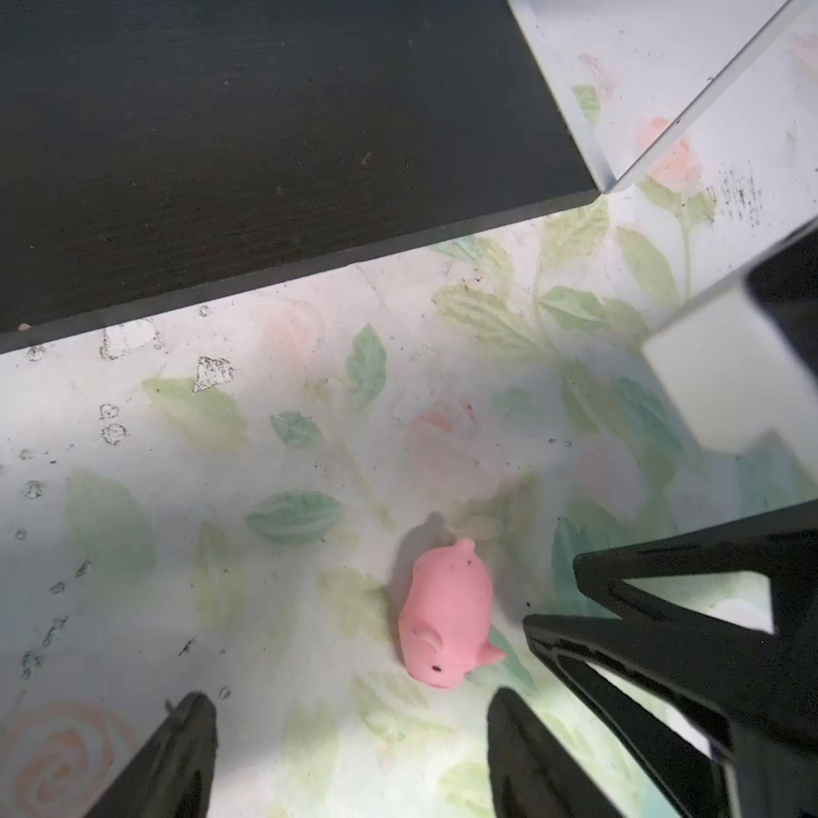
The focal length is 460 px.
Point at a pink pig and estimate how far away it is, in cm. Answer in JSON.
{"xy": [444, 626], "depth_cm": 15.9}
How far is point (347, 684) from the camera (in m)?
0.17
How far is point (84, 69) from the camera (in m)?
0.18
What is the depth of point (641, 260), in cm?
24.2
